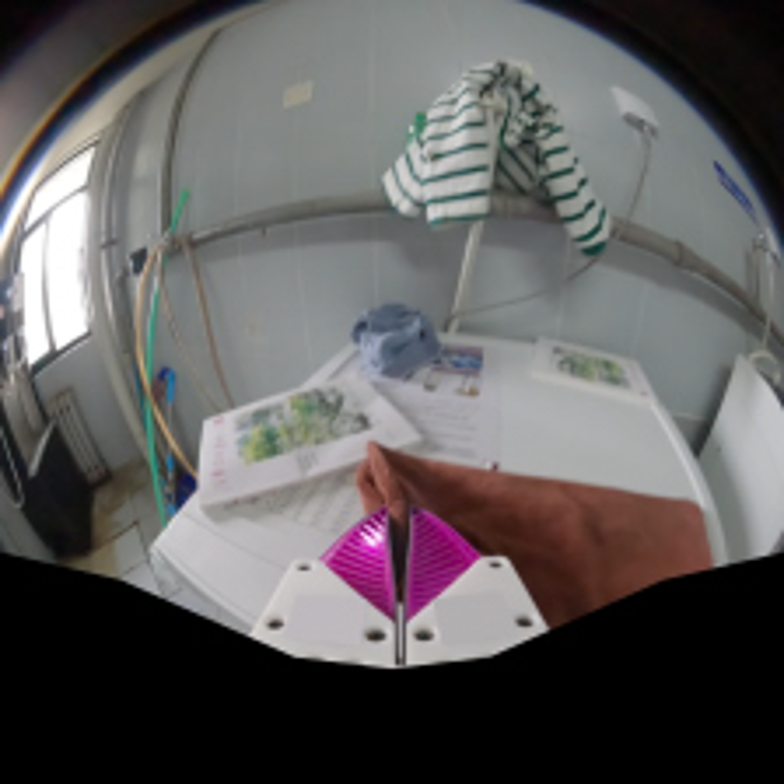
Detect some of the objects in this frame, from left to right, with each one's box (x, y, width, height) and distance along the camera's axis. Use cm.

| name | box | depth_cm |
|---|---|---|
| paper sheet | [252, 469, 112, 67] | 25.8 |
| paper sheet | [336, 343, 164, 123] | 39.6 |
| blue cloth | [350, 304, 91, 74] | 48.5 |

